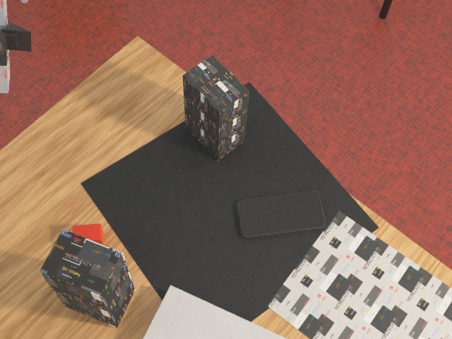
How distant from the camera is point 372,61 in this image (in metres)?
2.340

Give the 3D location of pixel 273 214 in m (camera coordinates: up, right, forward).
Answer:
(-0.076, 0.081, 1.087)

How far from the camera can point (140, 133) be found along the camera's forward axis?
45.74 inches

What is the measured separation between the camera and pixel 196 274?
3.425 feet

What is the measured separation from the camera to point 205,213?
3.586ft

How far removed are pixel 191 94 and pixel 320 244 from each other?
1.072ft

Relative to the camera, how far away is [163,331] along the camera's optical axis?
0.964 m

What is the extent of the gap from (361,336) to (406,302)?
0.312ft

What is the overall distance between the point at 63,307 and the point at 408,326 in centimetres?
54.5

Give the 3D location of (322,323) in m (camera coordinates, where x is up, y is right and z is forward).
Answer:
(-0.243, 0.152, 1.013)

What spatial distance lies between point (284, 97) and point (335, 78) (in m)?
0.206

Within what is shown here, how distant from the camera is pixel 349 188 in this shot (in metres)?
2.105

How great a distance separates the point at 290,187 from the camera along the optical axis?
1.120 metres

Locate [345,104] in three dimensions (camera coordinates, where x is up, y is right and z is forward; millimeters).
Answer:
(229, 419, 2254)

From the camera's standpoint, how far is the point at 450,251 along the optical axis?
201.4 centimetres

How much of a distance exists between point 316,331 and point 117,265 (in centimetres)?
34.2

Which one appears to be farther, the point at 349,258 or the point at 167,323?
the point at 349,258

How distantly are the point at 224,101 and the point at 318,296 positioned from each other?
34.7 centimetres

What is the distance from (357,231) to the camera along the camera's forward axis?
3.562ft

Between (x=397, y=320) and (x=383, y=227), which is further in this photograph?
(x=383, y=227)
